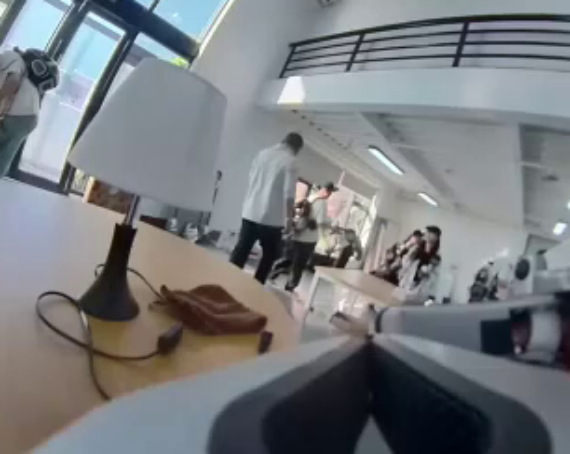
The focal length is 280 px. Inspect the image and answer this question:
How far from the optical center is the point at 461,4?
2030mm

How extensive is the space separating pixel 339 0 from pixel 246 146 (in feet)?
8.954

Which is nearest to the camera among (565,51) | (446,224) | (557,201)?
(565,51)

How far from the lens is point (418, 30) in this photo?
2408 mm

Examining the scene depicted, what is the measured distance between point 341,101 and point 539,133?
2.094 m

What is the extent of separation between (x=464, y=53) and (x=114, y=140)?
298.8 cm

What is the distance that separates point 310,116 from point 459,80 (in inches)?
106.65

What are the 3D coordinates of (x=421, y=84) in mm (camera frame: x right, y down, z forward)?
(1214, -1322, 2146)

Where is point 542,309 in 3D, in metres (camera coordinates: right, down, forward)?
(0.130, 0.048, 0.104)

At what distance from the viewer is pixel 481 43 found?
1.871m

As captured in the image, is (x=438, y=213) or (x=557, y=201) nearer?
(x=557, y=201)

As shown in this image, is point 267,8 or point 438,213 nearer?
point 267,8

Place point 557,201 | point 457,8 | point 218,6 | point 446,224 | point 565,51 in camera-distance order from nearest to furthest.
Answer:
point 565,51 < point 457,8 < point 557,201 < point 218,6 < point 446,224

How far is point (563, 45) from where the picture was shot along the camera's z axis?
4.270 feet

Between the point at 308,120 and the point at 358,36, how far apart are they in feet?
5.664

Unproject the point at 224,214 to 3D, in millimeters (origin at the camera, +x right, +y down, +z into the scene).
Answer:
(-939, -181, 4408)

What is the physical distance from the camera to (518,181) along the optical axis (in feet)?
8.705

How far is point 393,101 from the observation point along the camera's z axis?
7.754 feet

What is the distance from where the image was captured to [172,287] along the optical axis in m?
0.582

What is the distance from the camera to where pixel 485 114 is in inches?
69.58

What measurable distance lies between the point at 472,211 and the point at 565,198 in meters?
2.179

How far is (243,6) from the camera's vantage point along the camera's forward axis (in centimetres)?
344.0

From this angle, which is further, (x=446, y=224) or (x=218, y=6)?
(x=446, y=224)
